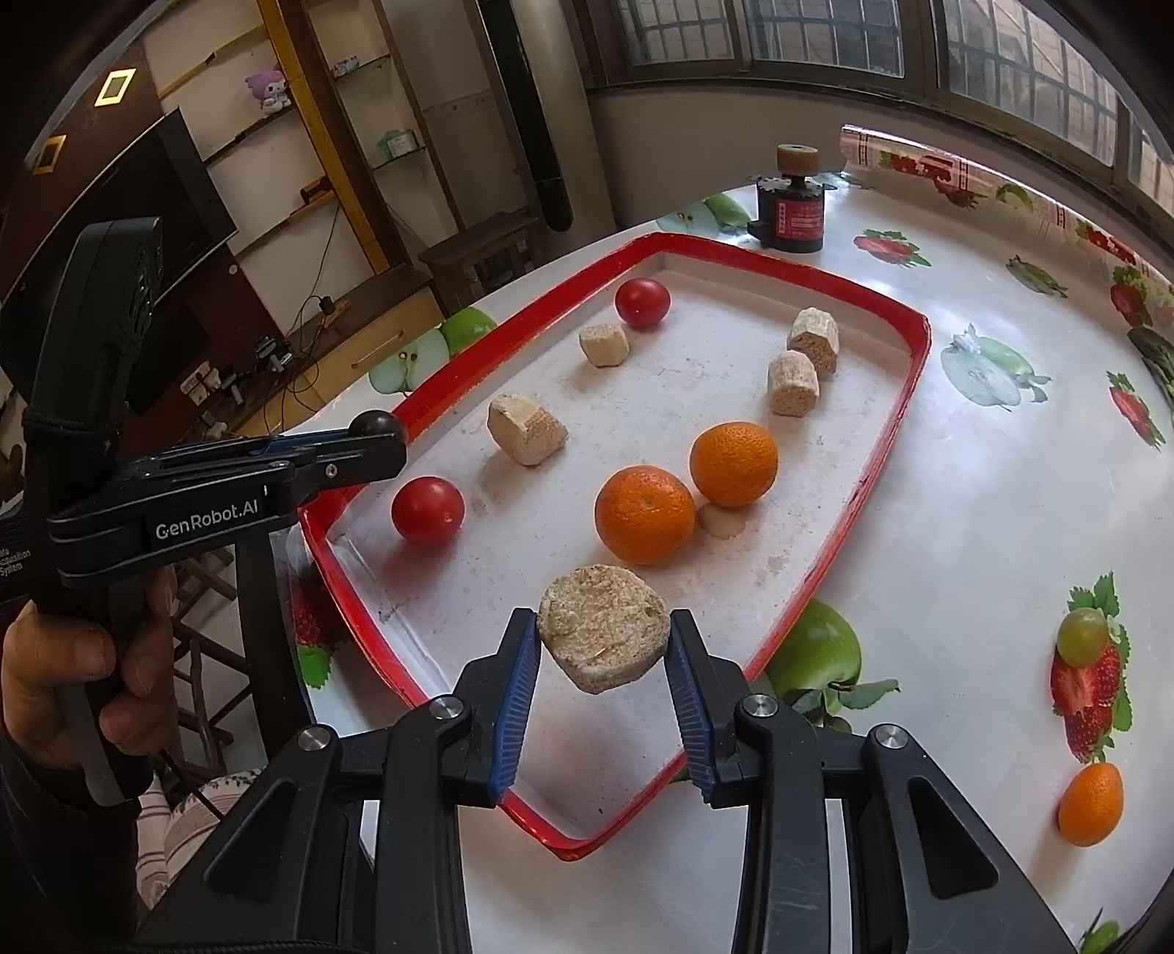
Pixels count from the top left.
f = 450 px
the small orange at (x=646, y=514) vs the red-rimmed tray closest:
the small orange
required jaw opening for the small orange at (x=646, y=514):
3.5 cm
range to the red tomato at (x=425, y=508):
17.9 cm
